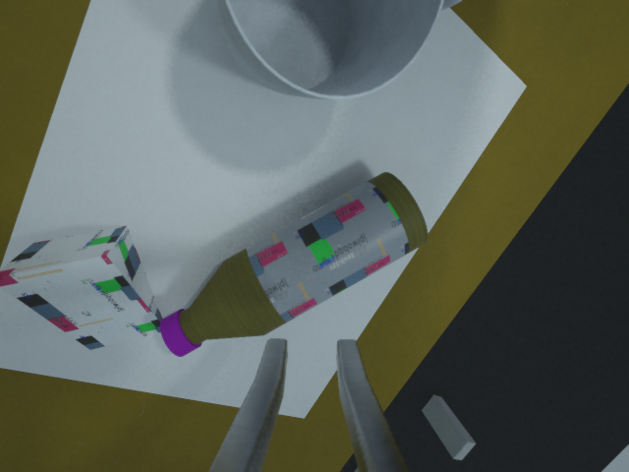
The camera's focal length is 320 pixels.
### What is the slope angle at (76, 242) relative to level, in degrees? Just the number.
90

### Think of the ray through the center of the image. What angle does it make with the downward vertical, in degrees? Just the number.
28

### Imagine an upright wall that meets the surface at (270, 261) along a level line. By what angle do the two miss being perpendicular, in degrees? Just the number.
55

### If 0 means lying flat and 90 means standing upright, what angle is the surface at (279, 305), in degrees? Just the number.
0

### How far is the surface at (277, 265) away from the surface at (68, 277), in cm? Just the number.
11.8

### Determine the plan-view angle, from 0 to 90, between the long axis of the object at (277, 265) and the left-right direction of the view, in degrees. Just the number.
25

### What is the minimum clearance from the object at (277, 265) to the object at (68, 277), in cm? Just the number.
1.1

